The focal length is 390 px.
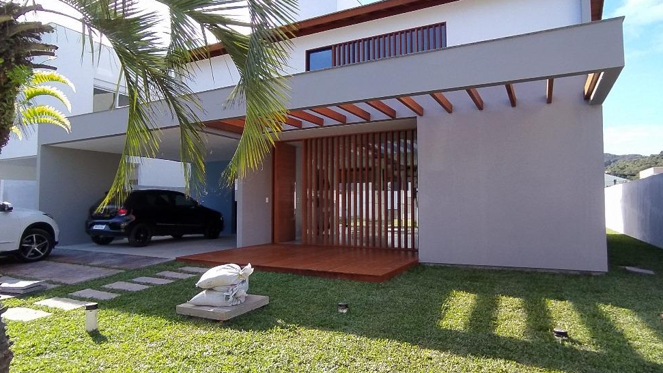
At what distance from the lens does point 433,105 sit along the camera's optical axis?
683 cm

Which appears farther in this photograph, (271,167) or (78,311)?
(271,167)

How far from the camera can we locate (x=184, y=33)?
2.98 metres

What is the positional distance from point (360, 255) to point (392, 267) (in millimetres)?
1501

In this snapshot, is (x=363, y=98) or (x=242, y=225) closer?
(x=363, y=98)

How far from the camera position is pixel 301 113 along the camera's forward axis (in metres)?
7.02

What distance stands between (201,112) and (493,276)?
5.45 metres

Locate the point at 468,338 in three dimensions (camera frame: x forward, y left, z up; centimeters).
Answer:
(349, -122, -135)

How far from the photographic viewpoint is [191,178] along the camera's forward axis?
381 centimetres

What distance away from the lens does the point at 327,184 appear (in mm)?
9697

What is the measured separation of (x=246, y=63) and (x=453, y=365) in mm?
2688

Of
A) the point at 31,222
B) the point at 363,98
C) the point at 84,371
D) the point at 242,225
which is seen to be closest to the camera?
the point at 84,371

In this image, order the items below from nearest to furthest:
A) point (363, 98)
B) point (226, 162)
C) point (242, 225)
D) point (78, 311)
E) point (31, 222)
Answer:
point (78, 311) < point (363, 98) < point (31, 222) < point (242, 225) < point (226, 162)

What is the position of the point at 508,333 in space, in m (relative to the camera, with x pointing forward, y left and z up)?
(3.63, -1.64, -1.36)

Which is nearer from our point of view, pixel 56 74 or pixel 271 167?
pixel 56 74

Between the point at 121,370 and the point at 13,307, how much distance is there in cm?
279

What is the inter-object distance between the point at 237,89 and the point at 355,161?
20.6ft

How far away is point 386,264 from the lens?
6648 mm

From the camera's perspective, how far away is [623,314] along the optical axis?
13.6 ft

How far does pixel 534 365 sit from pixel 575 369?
287mm

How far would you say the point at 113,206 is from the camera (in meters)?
9.41

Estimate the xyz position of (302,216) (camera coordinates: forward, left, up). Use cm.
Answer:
(1005, 73, -77)

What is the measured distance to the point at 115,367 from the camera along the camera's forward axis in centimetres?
300
